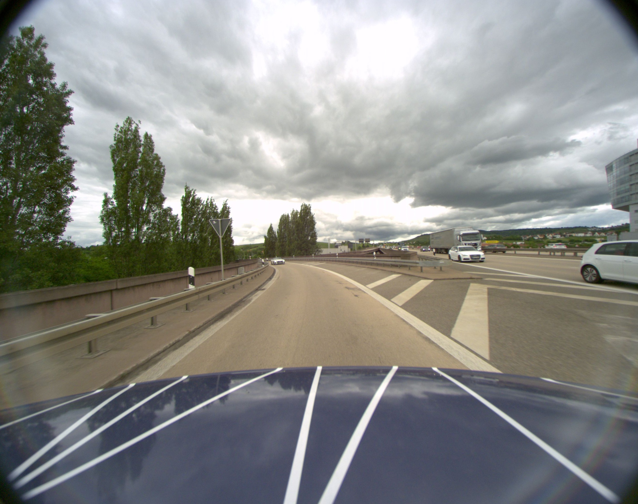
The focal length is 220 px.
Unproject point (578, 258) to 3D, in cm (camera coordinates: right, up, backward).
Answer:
(986, -14, -855)

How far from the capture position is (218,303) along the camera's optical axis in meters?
7.80

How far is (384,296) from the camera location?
335 inches

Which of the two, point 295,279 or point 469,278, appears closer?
point 469,278

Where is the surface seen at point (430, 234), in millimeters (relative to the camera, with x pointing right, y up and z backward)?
(22487, 4058, -45582)

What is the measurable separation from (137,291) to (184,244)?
3005 centimetres

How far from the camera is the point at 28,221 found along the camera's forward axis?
35.2ft

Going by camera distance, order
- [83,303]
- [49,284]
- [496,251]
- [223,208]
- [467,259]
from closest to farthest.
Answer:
1. [83,303]
2. [49,284]
3. [467,259]
4. [496,251]
5. [223,208]

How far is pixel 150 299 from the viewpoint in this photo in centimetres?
610

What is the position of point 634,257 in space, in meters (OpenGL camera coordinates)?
(10.51, -0.11, -7.48)

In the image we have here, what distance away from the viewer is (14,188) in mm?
11044

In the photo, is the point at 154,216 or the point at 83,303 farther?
the point at 154,216

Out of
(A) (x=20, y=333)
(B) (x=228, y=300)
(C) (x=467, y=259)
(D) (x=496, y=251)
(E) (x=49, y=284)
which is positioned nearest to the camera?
(A) (x=20, y=333)

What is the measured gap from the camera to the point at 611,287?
693cm

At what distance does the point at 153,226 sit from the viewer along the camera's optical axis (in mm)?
21950

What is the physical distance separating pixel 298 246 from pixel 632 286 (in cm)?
6262

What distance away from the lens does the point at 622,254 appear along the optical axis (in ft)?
24.6

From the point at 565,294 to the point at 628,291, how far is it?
1.25 meters

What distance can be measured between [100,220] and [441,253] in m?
46.8

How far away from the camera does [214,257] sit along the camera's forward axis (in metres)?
42.9

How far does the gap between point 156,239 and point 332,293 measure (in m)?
22.2

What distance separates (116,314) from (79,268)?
516 inches

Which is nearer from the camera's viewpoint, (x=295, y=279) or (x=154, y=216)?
(x=295, y=279)
